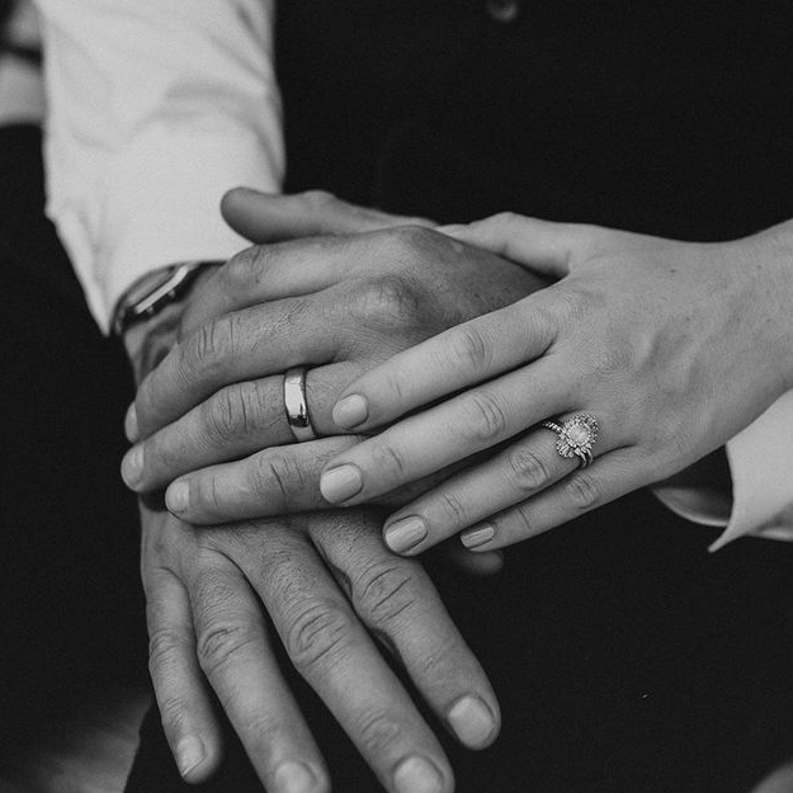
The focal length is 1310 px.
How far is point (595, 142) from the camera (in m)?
0.582
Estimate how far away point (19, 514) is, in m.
0.482
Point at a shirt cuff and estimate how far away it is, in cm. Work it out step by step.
Position in the image: (163, 206)
Endpoints: (76, 272), (254, 135)
Size in pixels = √((254 - 76)² + (272 - 135)²) = 225 px
True size ≈ 9.3 cm
Depth = focal length · true size / size in pixels = 1310 · 9.3 / 225 = 54.1 cm
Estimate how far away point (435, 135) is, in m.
0.583
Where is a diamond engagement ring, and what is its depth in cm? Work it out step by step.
Position in the image: (575, 437)
Endpoints: (563, 421), (593, 459)
Size in pixels = √((593 - 563)² + (459 - 421)²) = 48 px
True size ≈ 1.6 cm
Depth = focal length · true size / size in pixels = 1310 · 1.6 / 48 = 43.7 cm
